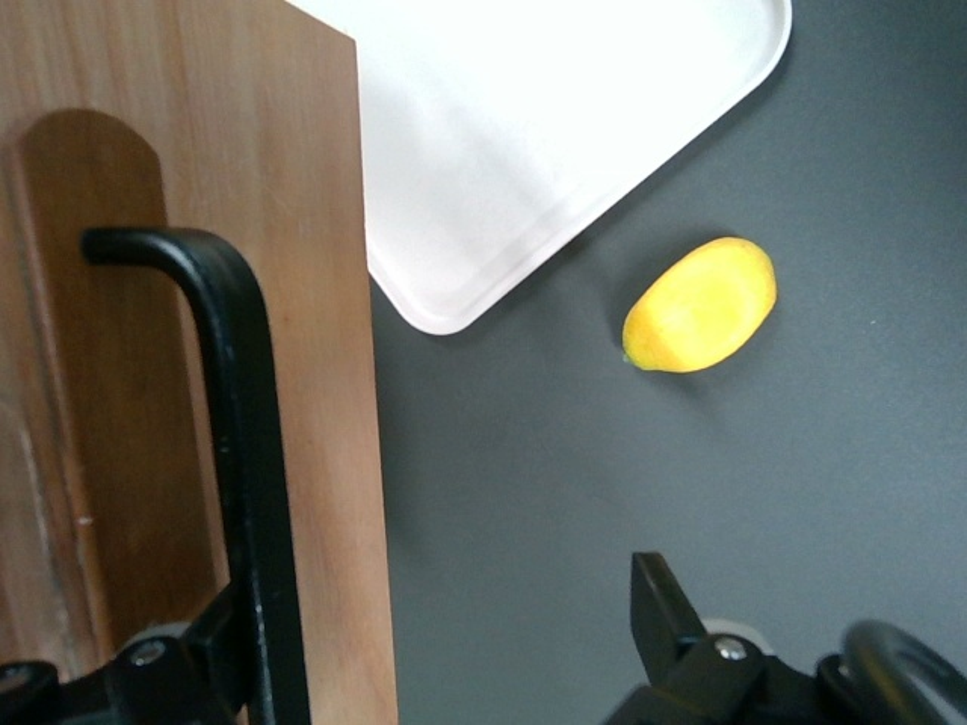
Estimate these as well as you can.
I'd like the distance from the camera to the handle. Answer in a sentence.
Seen from the camera, the handle lies at a depth of 4.2 inches.
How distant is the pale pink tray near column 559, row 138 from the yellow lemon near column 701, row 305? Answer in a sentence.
The pale pink tray lies at a distance from the yellow lemon of about 4.9 inches.
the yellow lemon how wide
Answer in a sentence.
The estimated width of the yellow lemon is 2.1 inches.
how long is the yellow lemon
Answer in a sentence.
A ruler laid along the yellow lemon would read about 3.2 inches.
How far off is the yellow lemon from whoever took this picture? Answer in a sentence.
The yellow lemon sits 11.4 inches from the camera.
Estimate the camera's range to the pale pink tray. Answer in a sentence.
The distance from the camera to the pale pink tray is 13.0 inches.
